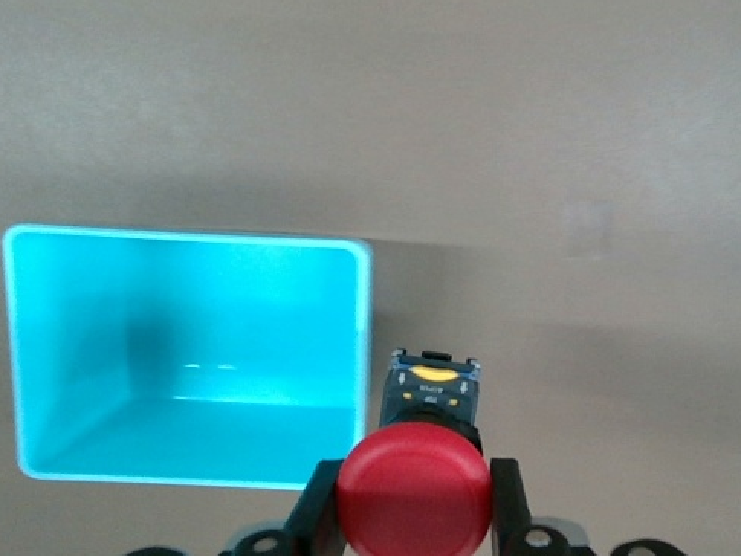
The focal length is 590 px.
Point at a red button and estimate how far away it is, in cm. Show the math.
Pixel: (414, 484)
Opposite edges: (336, 499), (489, 499)
Apparent size = 489 − 336 = 153 px
Actual size ≈ 3.7 cm
Depth = focal length × actual size ÷ apparent size = 590 × 3.7 ÷ 153 = 14.3 cm
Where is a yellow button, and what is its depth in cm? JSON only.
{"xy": [428, 373], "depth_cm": 17.7}
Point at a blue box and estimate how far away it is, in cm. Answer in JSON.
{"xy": [184, 358], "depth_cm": 31.2}
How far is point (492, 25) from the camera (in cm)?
28.7
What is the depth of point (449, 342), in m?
0.314
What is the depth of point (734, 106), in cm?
29.5
